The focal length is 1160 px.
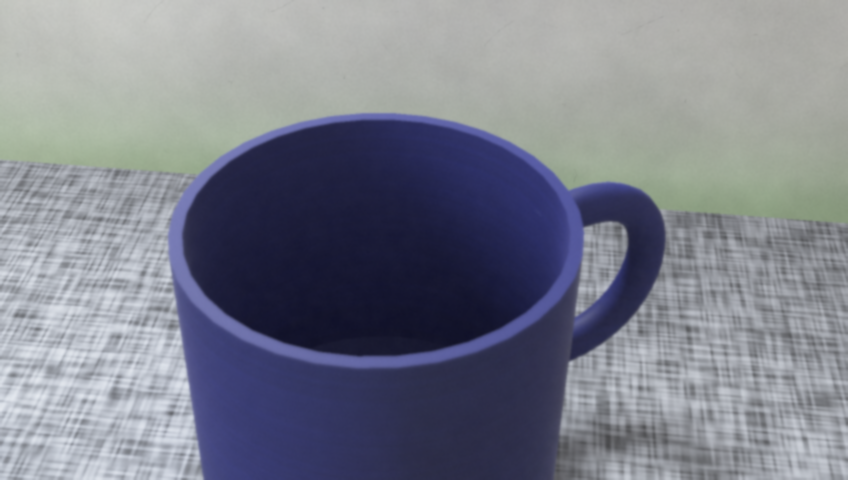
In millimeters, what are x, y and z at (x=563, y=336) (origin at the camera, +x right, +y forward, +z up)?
(30, 247, -21)

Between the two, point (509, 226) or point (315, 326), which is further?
point (315, 326)

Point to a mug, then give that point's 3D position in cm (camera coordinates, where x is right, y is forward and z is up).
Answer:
(391, 283), at (-0.9, 32.0, -1.2)

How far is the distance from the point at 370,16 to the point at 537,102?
0.07 metres

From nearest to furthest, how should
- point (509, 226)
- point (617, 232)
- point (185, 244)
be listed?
point (185, 244)
point (509, 226)
point (617, 232)

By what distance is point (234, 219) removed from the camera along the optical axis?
0.28 metres

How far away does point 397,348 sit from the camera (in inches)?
12.92

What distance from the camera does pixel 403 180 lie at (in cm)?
29.8

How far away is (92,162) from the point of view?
45.5cm

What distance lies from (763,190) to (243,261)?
222 mm

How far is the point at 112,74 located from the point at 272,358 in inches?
9.40

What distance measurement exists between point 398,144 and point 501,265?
41 millimetres

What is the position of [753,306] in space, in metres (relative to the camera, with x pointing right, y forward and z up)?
(0.101, 0.355, -0.020)

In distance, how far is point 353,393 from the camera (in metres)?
0.22

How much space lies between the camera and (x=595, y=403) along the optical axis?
0.32 meters

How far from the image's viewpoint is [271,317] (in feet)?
1.02

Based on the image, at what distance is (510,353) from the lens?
228 millimetres

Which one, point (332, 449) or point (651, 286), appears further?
point (651, 286)
